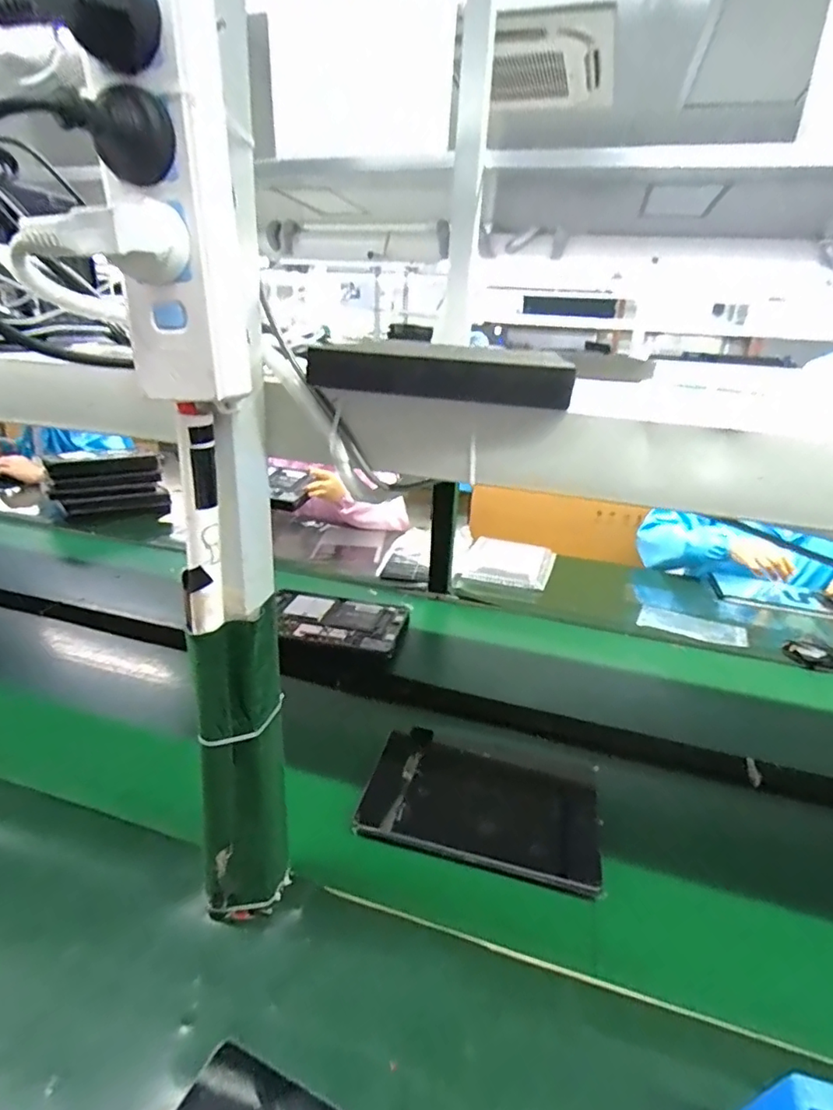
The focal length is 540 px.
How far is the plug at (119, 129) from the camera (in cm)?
25.0
